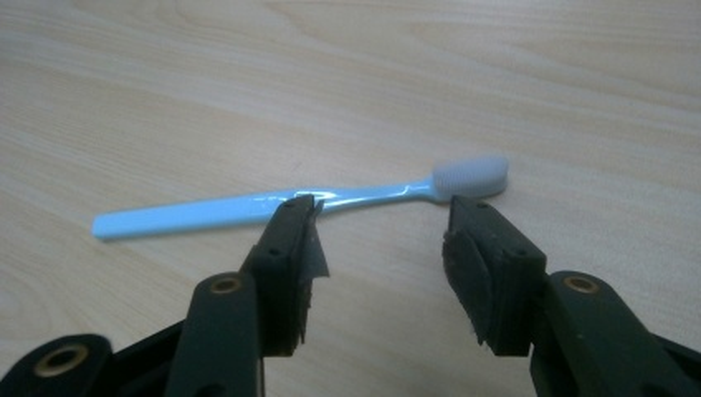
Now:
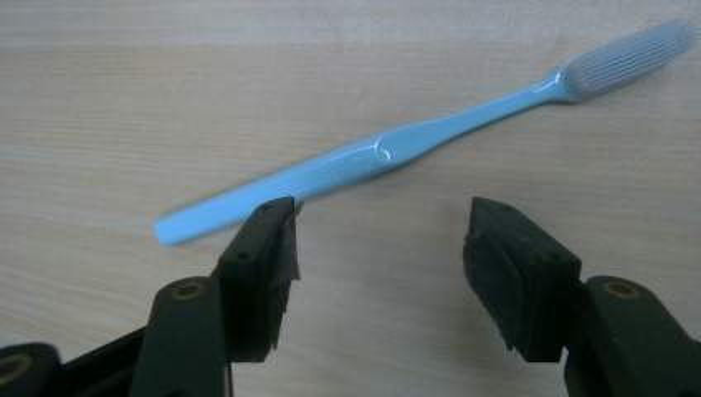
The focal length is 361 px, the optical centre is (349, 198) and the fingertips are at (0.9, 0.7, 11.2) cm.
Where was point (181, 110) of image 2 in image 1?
[167, 139]
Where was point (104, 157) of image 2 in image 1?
[91, 158]
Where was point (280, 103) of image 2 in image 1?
[237, 153]
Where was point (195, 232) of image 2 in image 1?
[126, 233]
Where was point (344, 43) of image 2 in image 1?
[296, 127]
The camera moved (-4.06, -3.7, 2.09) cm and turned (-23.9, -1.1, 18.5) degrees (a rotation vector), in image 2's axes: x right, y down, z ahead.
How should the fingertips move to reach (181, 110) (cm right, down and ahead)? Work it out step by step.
Match in image 1: (167, 139)
Lens distortion: small
Corrected for the turn = (167, 139) rotated by (23.9, 1.1, -18.5) degrees = (116, 41)
Shift in y = 41 - 110 = -69 px
Pixels from centre = 41 - 198 = -157 px
Depth = (focal length × move down - pixels from centre × move ahead) / shift = (361 × (-3.7) - (-157) × 2.09) / (-69) = (-1335.7 - (-328.13)) / (-69) = -1007.57 / (-69) = 14.6 cm
Right of the camera = (x - centre x) × depth / focal length = (181 - 349) × 14.6 / 361 = -6.8 cm
Down from the camera = (y - centre y) × depth / focal length = (110 - 198) × 14.6 / 361 = -3.6 cm
From the fingertips = (right, down, depth) - fingertips = (-6.8, -3.6, 14.6) - (0.9, 0.7, 11.2) = (-7.7, -4.3, 3.4) cm
Would the fingertips close on that exact spot? no
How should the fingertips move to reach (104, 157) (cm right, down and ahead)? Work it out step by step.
Match in image 1: (91, 158)
Lens distortion: small
Corrected for the turn = (91, 158) rotated by (23.9, 1.1, -18.5) degrees = (54, 90)
Shift in y = 90 - 157 = -67 px
Pixels from centre = 90 - 198 = -108 px
Depth = (focal length × move down - pixels from centre × move ahead) / shift = (361 × (-3.7) - (-108) × 2.09) / (-67) = (-1335.7 - (-225.72)) / (-67) = -1109.98 / (-67) = 16.6 cm
Right of the camera = (x - centre x) × depth / focal length = (104 - 349) × 16.6 / 361 = -11.3 cm
Down from the camera = (y - centre y) × depth / focal length = (157 - 198) × 16.6 / 361 = -1.9 cm
From the fingertips = (right, down, depth) - fingertips = (-11.3, -1.9, 16.6) - (0.9, 0.7, 11.2) = (-12.2, -2.6, 5.4) cm
Would the fingertips close on that exact spot? no
